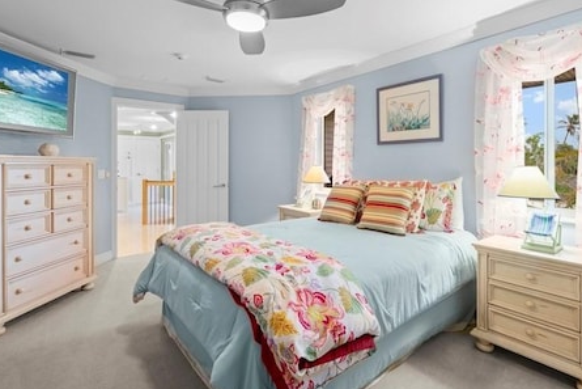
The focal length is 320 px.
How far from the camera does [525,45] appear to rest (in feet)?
7.10

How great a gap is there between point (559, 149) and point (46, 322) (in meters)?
4.21

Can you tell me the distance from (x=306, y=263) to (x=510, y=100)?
2.10 metres

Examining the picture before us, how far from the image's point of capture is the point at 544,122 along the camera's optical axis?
2.26m

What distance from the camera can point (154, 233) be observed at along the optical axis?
6.15 metres

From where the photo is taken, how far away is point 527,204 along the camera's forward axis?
2323 millimetres

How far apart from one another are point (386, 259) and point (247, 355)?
941 mm

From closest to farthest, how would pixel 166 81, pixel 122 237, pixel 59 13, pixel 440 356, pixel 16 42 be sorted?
pixel 440 356
pixel 59 13
pixel 16 42
pixel 166 81
pixel 122 237

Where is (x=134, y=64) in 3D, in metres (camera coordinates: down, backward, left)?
(-1.53, -3.80, 1.81)

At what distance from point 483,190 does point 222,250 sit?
6.94ft

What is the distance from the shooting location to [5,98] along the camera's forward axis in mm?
2881

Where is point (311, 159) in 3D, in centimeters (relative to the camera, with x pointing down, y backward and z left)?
(-51, -446, -32)

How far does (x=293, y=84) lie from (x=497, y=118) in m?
2.89

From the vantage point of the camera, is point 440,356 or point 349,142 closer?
point 440,356

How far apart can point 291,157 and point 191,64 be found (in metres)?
1.88

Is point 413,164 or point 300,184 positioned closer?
point 413,164

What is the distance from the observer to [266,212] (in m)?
4.98

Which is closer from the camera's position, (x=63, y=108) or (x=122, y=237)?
(x=63, y=108)

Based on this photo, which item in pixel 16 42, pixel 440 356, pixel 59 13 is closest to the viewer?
pixel 440 356

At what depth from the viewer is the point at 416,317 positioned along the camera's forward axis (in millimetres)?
2039

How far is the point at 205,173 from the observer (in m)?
4.91

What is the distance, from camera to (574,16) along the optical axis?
1.96 m

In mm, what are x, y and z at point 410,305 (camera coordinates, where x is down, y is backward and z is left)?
(637, -1832, -700)
